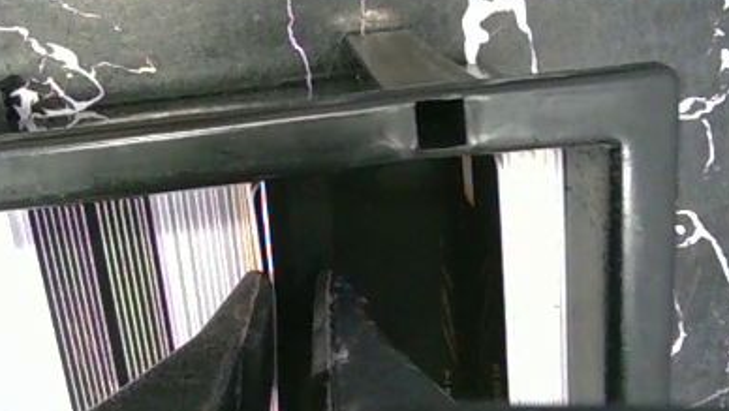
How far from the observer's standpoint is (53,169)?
106 mm

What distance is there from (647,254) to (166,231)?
7.5cm

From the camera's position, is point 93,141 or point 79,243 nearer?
point 93,141

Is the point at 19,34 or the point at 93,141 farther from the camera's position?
the point at 19,34

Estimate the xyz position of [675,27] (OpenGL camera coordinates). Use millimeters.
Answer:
(73, 42, -193)

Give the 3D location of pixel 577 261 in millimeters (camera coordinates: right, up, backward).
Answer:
(31, -8, -120)

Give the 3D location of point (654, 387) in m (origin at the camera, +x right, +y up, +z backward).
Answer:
(0.044, -0.028, -0.125)

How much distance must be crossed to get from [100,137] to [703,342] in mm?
175

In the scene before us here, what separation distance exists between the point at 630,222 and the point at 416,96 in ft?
0.114

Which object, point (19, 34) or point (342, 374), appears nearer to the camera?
point (342, 374)

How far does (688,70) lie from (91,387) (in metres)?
0.151

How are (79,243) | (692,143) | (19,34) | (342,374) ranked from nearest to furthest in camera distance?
(342,374), (79,243), (19,34), (692,143)

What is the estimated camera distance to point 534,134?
0.108 m

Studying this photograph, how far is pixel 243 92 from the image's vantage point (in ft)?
0.612

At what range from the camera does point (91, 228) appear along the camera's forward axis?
131 millimetres

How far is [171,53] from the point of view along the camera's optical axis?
0.182 meters

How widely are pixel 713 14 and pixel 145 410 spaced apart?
0.543ft

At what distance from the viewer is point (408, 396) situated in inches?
3.42

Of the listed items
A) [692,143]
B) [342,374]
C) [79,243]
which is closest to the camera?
[342,374]

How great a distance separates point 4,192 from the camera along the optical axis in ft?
0.350

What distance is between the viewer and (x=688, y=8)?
7.55 inches

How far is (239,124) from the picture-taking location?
107 millimetres
